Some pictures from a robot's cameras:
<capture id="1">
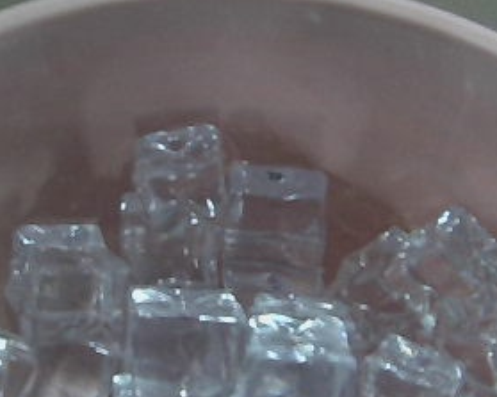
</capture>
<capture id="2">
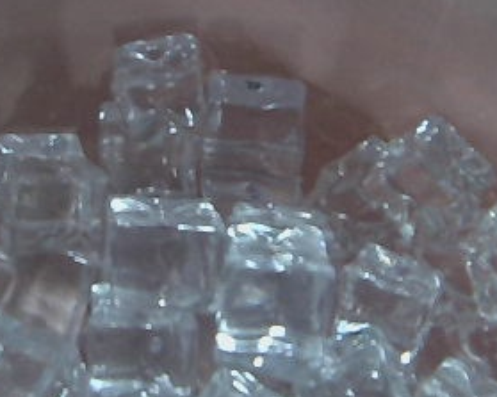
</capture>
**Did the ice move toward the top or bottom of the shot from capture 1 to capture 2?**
top

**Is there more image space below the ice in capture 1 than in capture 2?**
no

